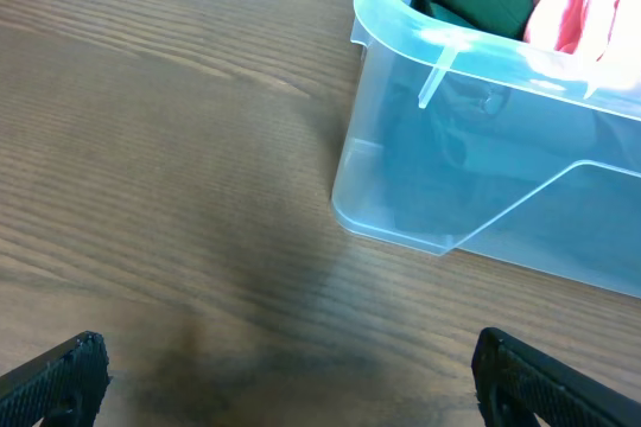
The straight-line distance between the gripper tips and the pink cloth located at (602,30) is 18.2 centimeters.
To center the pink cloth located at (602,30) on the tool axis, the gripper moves 13.2 centimeters right and 7.1 centimeters up.
